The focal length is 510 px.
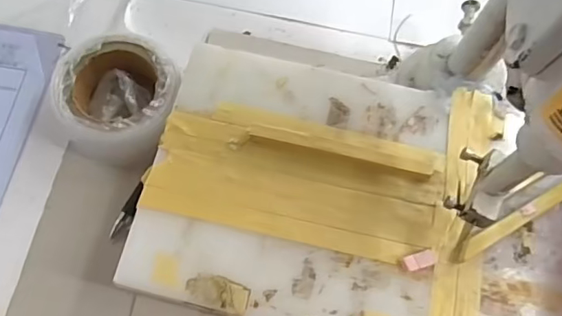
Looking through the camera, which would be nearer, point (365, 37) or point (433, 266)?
point (433, 266)

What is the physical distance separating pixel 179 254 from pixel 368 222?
13.1cm

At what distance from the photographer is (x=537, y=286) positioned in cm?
35.5

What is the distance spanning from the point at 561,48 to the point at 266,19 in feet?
1.08

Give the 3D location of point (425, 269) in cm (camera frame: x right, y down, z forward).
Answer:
(9.4, 7.4, 35.1)

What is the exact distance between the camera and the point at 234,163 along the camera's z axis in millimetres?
367

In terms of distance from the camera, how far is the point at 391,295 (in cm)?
34.2

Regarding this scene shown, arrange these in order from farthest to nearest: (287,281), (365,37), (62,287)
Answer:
1. (365,37)
2. (62,287)
3. (287,281)

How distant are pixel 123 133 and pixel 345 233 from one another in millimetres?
182

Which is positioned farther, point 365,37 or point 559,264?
point 365,37

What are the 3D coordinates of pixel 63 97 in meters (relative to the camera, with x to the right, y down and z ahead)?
(-0.171, -0.048, 0.386)

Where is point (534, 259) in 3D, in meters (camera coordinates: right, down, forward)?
(0.168, 0.068, 0.362)

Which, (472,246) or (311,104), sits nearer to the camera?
(472,246)

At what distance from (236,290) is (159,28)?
0.27m

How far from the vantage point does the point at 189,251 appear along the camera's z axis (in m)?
0.34

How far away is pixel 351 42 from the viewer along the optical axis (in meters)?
0.50

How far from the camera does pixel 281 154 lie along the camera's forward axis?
37.1 centimetres

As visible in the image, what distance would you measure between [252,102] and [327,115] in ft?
0.19

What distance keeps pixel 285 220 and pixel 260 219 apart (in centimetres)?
1.7

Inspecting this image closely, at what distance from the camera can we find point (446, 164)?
38.5 cm

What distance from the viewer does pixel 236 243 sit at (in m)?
0.34

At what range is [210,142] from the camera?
371 mm

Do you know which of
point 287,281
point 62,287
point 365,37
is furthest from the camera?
point 365,37
